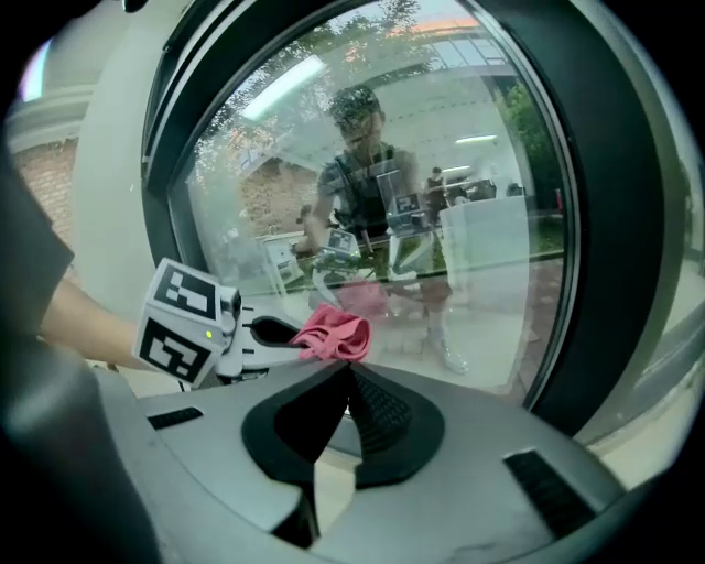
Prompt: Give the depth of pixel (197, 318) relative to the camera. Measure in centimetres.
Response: About 9.0cm

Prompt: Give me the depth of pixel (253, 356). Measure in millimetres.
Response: About 133mm

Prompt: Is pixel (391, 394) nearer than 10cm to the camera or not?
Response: Yes

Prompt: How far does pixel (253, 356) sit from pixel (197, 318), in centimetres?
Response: About 6.4cm

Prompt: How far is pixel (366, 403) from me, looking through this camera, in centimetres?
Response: About 8.1cm

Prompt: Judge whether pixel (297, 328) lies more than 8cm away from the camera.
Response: Yes

